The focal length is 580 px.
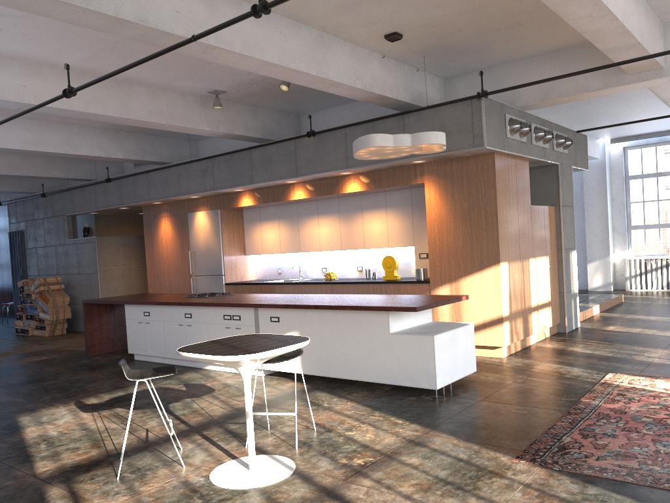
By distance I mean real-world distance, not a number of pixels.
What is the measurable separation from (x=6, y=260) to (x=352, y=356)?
1594 centimetres

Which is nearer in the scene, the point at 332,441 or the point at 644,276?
the point at 332,441

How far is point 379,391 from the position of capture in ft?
20.8

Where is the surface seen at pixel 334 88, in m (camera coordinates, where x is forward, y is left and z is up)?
(6.83, 0.30, 2.07)

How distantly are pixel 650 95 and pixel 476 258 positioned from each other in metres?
5.34

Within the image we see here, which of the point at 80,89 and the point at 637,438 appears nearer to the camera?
the point at 637,438

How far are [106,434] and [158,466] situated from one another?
1203mm

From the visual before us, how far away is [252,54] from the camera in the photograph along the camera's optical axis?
5.53 metres

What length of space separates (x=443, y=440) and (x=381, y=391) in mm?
1728

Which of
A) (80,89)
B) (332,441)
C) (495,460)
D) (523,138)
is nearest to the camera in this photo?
(495,460)

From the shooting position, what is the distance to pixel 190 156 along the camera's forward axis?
39.0ft

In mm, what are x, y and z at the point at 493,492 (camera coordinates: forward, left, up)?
(3666, -849, -1445)

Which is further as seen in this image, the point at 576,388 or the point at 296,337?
the point at 576,388

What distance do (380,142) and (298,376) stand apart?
311 centimetres

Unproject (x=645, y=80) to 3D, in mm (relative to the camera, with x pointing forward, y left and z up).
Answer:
(6922, -3412, 2195)

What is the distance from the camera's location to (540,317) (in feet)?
28.5

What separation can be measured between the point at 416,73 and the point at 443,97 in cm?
77

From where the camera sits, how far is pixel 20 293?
1367 centimetres

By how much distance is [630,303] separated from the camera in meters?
12.5

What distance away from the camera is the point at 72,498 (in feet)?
13.0

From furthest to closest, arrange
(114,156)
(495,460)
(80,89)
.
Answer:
1. (114,156)
2. (80,89)
3. (495,460)

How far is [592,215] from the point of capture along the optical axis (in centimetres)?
1544

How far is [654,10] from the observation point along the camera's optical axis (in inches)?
248
